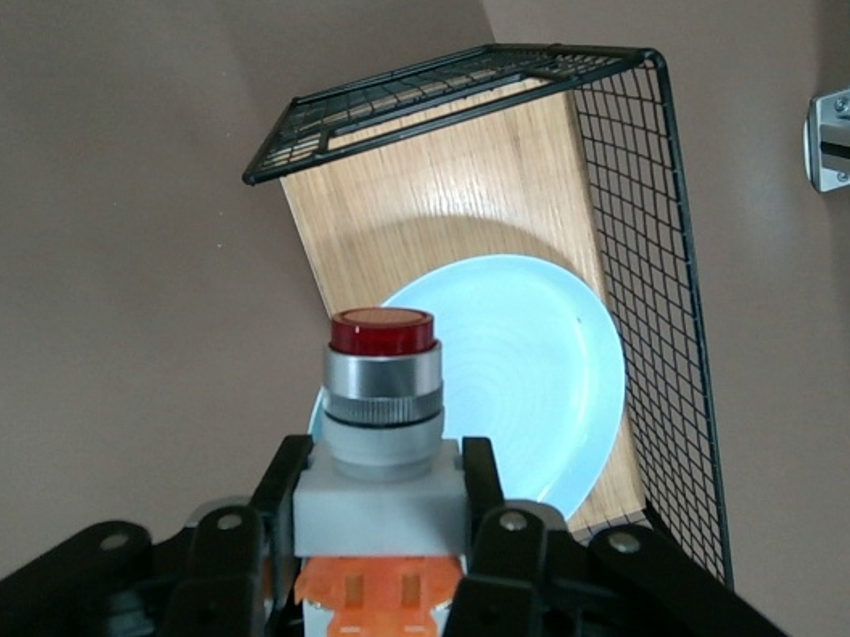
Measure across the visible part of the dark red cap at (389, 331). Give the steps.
Actual size ≈ 2.4 cm
Opposite edges: (332, 331), (433, 331)
Apparent size = 433 - 332 = 101 px
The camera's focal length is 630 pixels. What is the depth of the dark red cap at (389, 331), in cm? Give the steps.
Distance from the camera = focal length × actual size / apparent size = 630 × 2.4 / 101 = 15.0 cm
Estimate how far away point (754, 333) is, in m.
0.57
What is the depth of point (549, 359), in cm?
35.8
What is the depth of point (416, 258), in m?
0.33
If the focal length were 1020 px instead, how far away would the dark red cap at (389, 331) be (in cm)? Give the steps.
Distance from the camera = focal length × actual size / apparent size = 1020 × 2.4 / 101 = 24.2 cm
